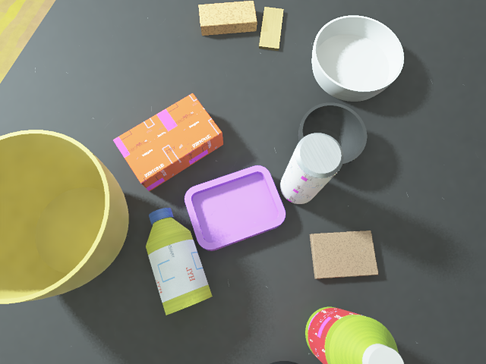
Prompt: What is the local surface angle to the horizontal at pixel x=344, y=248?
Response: Approximately 0°

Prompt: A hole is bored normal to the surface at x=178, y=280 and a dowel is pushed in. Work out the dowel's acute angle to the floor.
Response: Approximately 87°

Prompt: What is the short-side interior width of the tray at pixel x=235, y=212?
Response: Approximately 7.4 cm

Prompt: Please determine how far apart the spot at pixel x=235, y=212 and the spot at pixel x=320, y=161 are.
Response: Approximately 15.8 cm

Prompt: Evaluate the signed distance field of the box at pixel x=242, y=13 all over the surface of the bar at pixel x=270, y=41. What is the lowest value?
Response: Approximately 0.8 cm

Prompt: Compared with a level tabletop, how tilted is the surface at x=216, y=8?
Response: Approximately 0°

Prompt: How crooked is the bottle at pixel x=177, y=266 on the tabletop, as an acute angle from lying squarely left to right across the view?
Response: Approximately 69°

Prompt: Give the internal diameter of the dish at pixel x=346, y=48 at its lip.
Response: Approximately 13.3 cm

